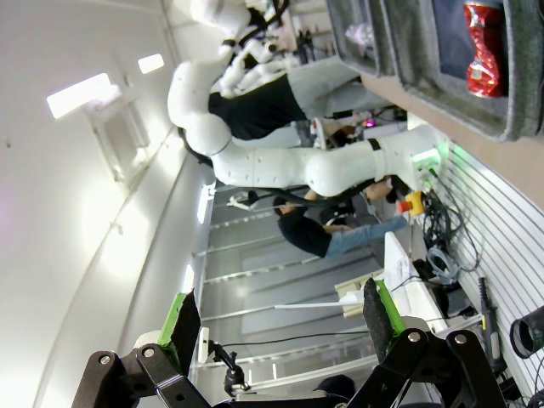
1. What's the camera depth reading for point <137, 226>? Tell me briefly.
Looks like 2.82 metres.
2. Give me the range from the camera to point <163, 266>. Tell me briefly.
I'd estimate 3.14 metres.
3. Let me know the depth of point <91, 240>. Tell me briefly.
That's 2.12 metres.
4. Depth order question: does point <291, 367> come after point <317, 298> going away from the camera? True or false?
false
